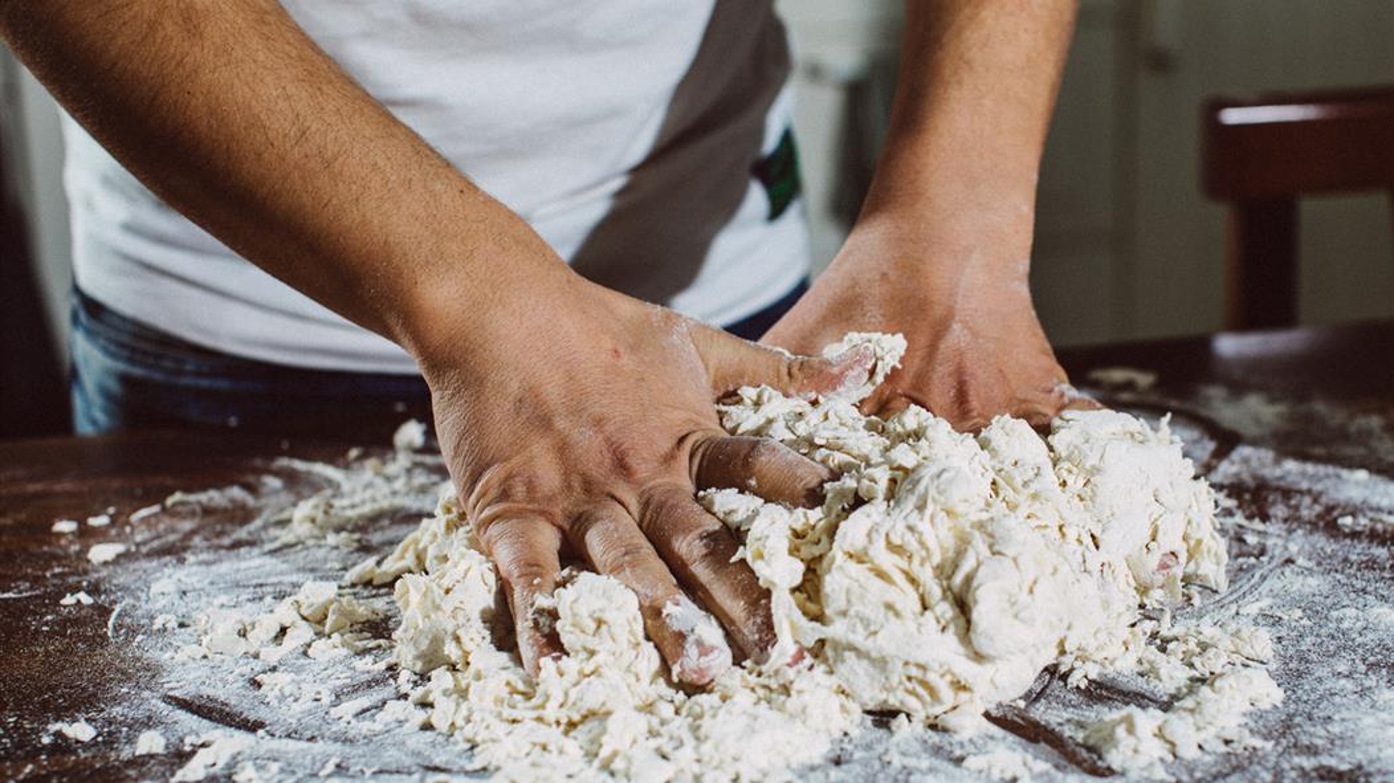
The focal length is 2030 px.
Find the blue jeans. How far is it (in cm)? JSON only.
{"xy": [244, 384], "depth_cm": 108.7}
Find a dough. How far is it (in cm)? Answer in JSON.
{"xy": [844, 586], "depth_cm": 73.5}
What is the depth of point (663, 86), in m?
1.07
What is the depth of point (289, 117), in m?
0.81
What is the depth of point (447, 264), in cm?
81.2
